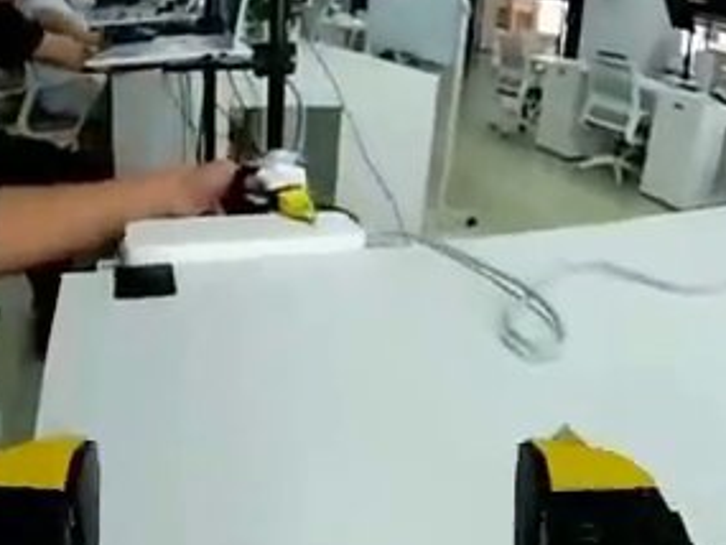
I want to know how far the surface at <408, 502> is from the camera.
About 25.4 cm.

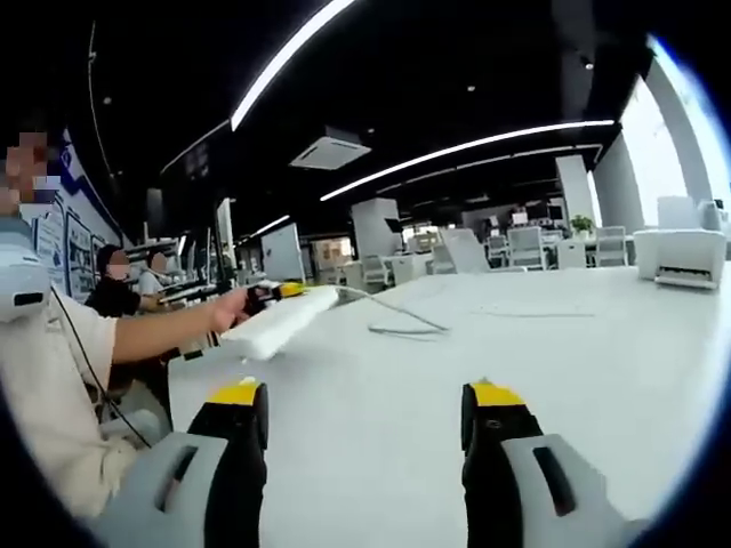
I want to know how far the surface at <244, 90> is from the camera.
About 156.1 cm.

